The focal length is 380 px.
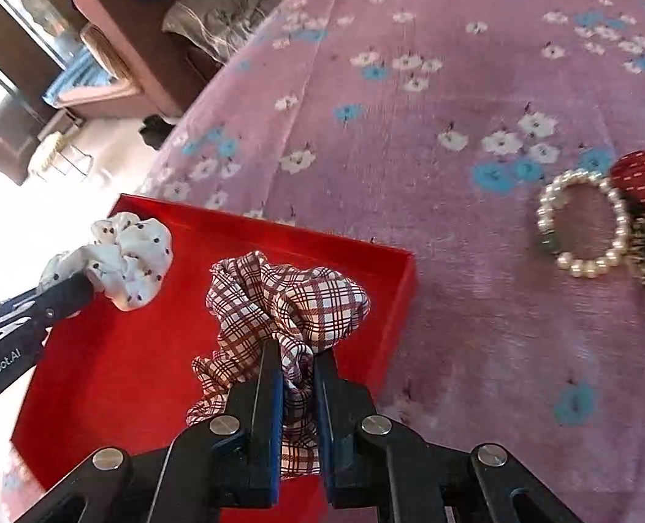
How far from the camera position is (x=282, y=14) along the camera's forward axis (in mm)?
404

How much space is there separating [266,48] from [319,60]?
8.3 centimetres

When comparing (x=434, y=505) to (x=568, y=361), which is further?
(x=568, y=361)

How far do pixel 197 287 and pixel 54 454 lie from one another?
7.72 inches

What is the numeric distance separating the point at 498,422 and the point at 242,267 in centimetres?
14.1

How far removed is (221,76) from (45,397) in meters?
0.365

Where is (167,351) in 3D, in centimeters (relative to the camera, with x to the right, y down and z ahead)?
(-10.2, 6.1, 23.0)

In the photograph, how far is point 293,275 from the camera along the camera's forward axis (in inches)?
4.98

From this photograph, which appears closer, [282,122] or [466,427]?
[466,427]

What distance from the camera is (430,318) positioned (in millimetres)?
194

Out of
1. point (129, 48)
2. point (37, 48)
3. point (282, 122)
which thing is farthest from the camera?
point (37, 48)

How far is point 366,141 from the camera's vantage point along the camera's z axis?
26.4cm

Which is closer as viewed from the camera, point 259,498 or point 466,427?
point 259,498

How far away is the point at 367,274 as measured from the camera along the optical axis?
0.665 ft

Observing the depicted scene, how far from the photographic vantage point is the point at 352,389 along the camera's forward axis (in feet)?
0.315

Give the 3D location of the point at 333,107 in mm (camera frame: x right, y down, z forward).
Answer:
(11, -127, 292)

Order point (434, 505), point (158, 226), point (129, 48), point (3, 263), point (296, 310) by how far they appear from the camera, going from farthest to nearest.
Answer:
point (3, 263), point (129, 48), point (158, 226), point (296, 310), point (434, 505)

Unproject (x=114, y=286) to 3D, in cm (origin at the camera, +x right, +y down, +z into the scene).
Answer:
(-11.8, 1.5, 19.1)

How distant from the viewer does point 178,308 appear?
24.2 centimetres

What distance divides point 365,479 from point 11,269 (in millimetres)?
2755

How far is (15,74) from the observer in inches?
82.42

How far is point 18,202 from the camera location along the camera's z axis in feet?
7.613

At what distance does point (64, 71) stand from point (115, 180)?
1.496 metres
